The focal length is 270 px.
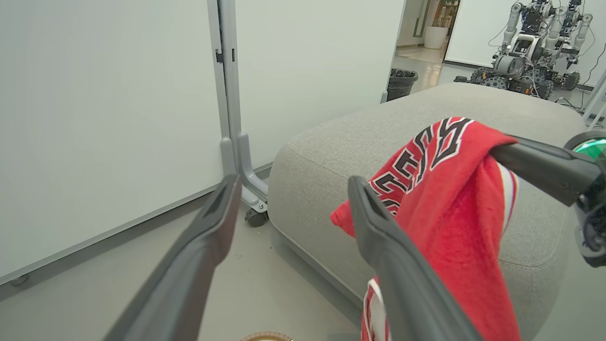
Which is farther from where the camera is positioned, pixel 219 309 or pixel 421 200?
pixel 219 309

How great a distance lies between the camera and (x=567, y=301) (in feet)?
2.255

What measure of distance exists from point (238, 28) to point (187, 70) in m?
0.192

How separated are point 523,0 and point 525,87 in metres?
0.888

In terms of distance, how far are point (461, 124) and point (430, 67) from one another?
382.0cm

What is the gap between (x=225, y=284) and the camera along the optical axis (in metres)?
0.660

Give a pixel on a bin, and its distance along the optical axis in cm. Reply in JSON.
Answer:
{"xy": [401, 82], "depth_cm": 145.6}

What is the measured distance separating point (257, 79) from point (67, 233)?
0.666 metres

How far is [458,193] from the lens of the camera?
0.544ft

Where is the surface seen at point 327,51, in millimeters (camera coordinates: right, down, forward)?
(94, -455, 1027)

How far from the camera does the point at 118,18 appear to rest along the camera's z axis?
0.524 m

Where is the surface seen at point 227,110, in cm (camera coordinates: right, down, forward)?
(-23.2, -18.6, 81.5)

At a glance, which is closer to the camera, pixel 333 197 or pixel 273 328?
pixel 333 197

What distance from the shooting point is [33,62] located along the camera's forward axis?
0.447 m

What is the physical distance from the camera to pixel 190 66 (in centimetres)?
67.8

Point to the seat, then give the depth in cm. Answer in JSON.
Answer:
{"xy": [373, 129], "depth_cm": 63.5}

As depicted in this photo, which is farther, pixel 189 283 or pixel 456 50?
pixel 456 50

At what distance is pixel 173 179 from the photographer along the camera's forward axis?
765mm

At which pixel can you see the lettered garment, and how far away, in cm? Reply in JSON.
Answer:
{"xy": [450, 199], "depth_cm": 16.3}

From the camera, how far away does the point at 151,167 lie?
701 millimetres
